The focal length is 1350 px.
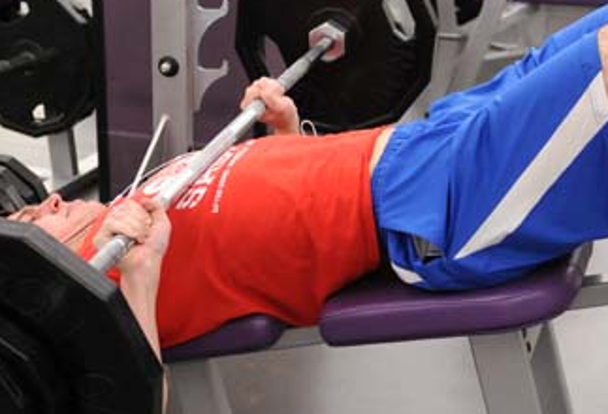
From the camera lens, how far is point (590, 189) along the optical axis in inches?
62.5

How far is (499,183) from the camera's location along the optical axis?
162 centimetres

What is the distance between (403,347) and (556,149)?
0.92m

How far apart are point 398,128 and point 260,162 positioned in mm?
190

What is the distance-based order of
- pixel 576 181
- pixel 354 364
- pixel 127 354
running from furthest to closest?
pixel 354 364 → pixel 576 181 → pixel 127 354

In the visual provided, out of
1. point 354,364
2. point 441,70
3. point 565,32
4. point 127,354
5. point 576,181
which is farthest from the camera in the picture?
point 441,70

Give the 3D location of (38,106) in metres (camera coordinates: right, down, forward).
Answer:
(-0.53, -0.20, 2.73)

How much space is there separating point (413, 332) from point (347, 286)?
5.6 inches

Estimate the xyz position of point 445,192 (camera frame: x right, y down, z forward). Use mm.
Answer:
(176, -18, 1668)

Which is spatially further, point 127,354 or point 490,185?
point 490,185

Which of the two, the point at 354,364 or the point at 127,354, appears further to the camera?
the point at 354,364

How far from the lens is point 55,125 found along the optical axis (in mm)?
2676

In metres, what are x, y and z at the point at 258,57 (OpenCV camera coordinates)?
(-0.08, -0.27, 2.46)

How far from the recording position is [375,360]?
2.38 metres

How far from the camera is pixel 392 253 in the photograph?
166 cm

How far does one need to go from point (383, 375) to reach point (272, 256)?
0.71 metres

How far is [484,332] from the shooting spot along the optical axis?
61.1 inches

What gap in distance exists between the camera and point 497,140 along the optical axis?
1624 millimetres

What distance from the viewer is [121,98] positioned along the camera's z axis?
282cm

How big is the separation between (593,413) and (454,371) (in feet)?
0.88

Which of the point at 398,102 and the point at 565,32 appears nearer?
the point at 565,32

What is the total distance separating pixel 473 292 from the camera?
1594mm

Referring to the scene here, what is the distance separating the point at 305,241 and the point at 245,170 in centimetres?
13
